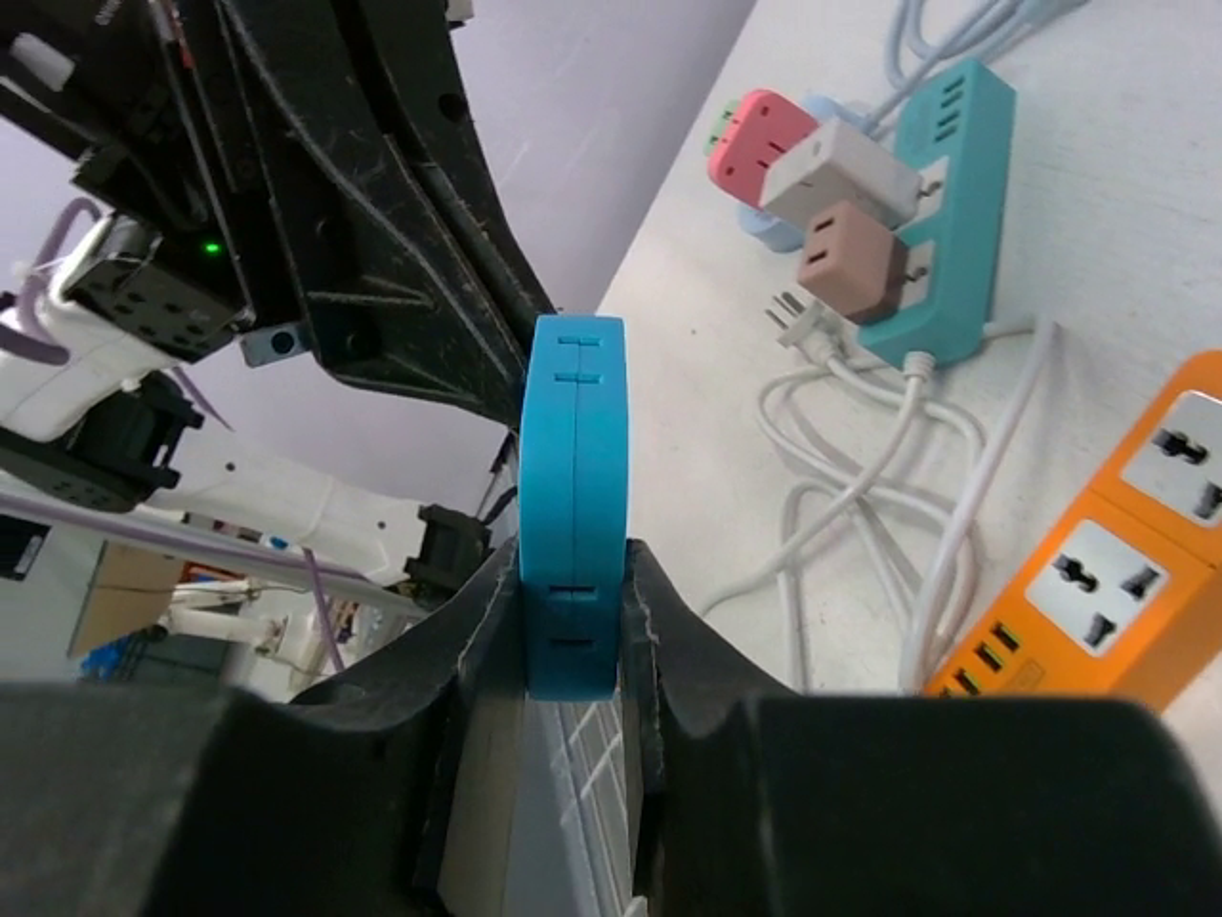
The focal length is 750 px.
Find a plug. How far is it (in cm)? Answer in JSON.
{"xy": [837, 163], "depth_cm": 34.8}
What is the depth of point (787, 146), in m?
0.470
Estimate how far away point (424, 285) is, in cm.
17.1
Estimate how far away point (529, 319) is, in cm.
16.2
